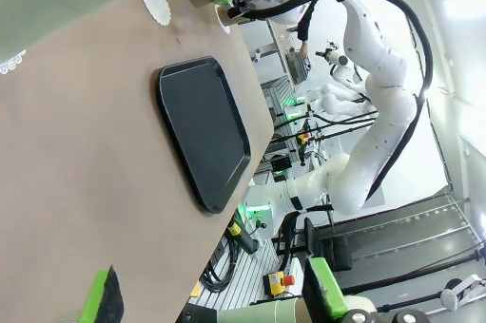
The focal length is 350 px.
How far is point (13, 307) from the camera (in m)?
0.214
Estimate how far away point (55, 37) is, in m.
0.349
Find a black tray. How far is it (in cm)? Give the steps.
Pixel: (197, 106)
Endpoints: (181, 63), (231, 194)
Apparent span = √((231 - 181)² + (194 - 63)²) = 140 px
True span ≈ 28.6 cm
Distance = focal length × true span / apparent span = 350 × 28.6 / 140 = 71.5 cm
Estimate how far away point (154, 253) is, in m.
0.414
